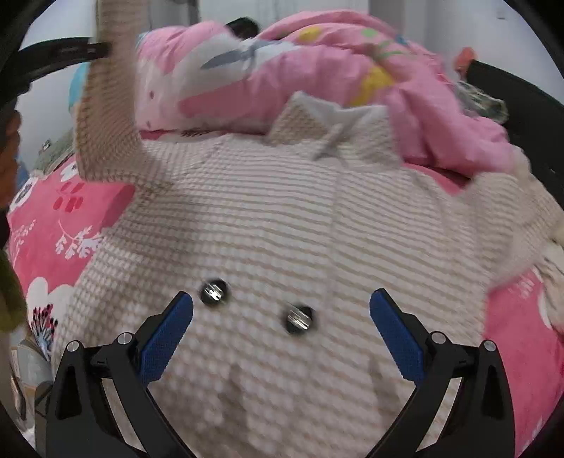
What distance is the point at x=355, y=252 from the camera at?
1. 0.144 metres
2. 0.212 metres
2.
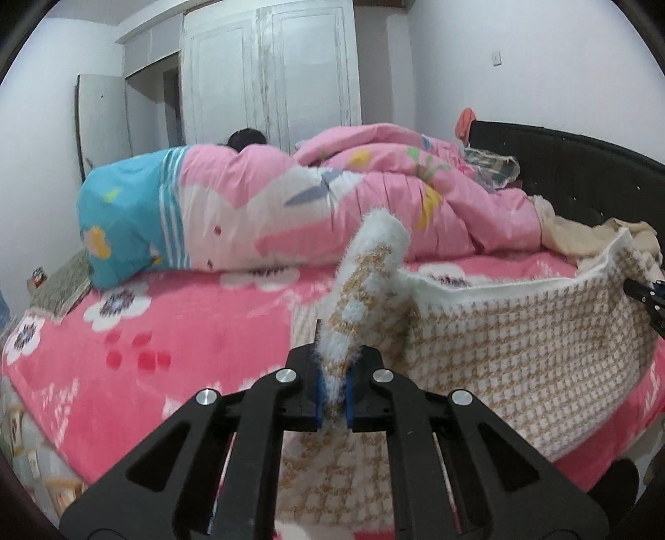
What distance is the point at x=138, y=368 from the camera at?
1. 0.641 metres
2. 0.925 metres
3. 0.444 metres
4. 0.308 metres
4.
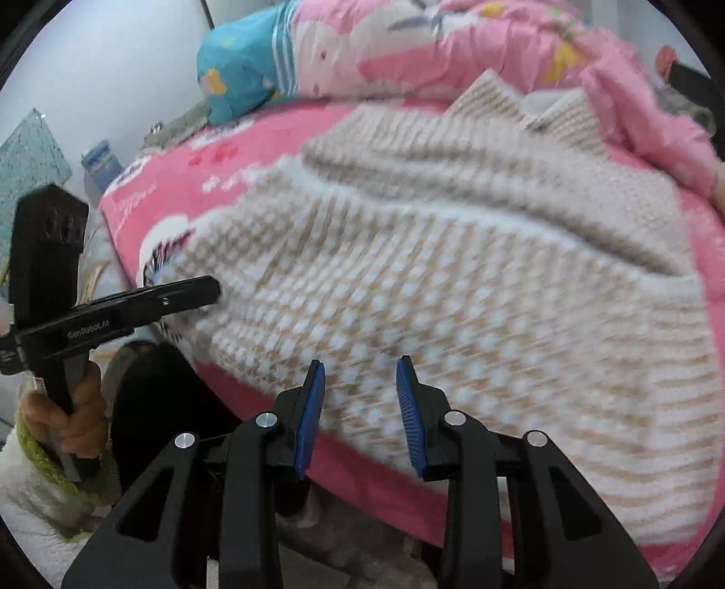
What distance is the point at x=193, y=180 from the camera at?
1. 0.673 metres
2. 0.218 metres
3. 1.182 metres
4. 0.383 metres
4.
